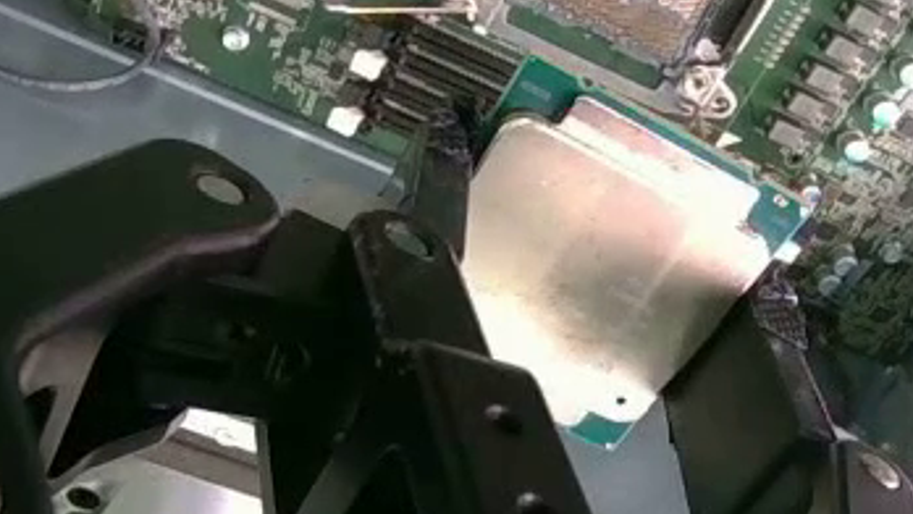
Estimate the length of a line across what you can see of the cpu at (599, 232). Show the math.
Physical size ≈ 4.1 cm
Edge pixels: (495, 135), (707, 334)
Apparent size = √((707 - 495)² + (334 - 135)²) = 291 px
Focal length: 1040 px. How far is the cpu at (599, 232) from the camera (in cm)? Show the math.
Depth = focal length · physical size / apparent size = 1040 · 4.1 / 291 = 14.7 cm
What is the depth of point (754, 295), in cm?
14.8
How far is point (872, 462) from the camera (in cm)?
12.1
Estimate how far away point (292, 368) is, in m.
0.108
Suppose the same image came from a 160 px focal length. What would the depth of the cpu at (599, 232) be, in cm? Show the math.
Depth = focal length · physical size / apparent size = 160 · 4.1 / 291 = 2.3 cm
